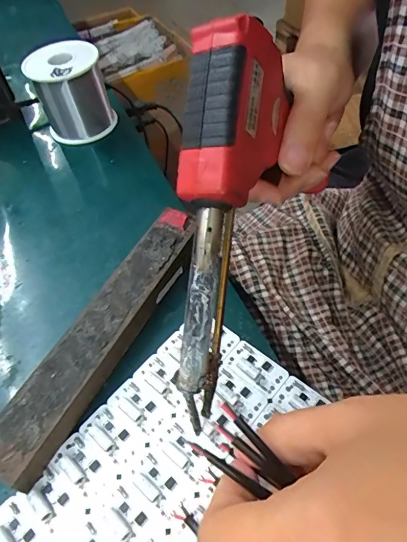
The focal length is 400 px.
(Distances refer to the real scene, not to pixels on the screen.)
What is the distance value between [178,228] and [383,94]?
15.0 cm

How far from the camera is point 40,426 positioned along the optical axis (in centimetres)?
19.9

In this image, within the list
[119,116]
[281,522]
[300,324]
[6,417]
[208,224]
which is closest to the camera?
[281,522]

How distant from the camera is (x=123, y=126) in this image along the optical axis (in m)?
0.397

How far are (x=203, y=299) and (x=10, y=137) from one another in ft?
1.120

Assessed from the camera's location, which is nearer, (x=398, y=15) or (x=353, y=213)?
(x=398, y=15)

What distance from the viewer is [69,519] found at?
0.617ft

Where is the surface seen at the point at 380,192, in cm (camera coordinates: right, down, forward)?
(14.6, -6.4, 32.5)

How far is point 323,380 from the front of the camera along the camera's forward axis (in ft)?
0.992

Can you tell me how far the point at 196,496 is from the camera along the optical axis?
0.623 feet

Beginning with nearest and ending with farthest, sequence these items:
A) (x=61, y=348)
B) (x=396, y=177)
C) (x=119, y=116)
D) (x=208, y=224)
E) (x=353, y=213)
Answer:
(x=208, y=224) → (x=61, y=348) → (x=396, y=177) → (x=353, y=213) → (x=119, y=116)

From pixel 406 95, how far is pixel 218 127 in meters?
0.121

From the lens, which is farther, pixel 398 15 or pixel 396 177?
pixel 396 177

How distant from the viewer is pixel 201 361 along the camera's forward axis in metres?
0.177

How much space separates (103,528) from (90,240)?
0.629ft

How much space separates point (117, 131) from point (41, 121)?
87mm

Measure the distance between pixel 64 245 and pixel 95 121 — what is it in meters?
0.148

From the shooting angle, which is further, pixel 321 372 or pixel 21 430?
pixel 321 372

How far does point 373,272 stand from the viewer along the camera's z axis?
303 millimetres

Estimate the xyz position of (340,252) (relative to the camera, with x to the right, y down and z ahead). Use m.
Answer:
(0.120, -0.016, 0.347)

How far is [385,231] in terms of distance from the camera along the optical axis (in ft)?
0.976

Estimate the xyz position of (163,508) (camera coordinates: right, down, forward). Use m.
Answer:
(-0.019, 0.113, 0.188)

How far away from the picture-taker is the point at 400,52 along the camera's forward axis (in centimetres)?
21.1
